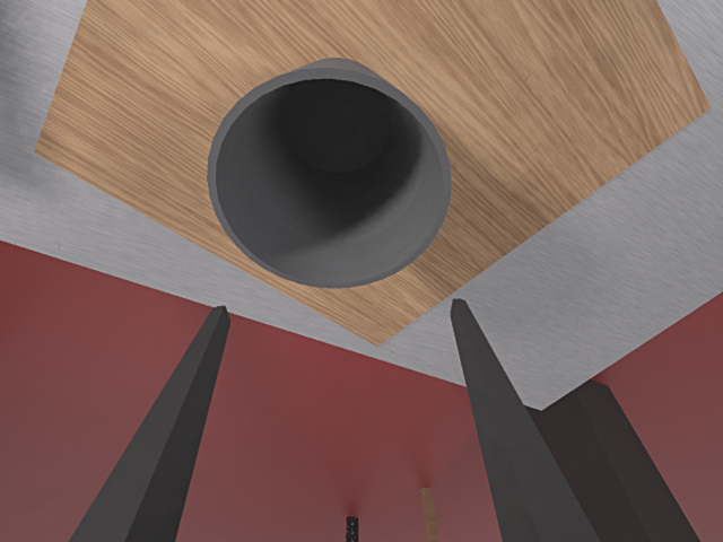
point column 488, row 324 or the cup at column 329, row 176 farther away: Point column 488, row 324
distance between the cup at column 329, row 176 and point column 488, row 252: 12.8 centimetres
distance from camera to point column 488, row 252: 27.2 centimetres
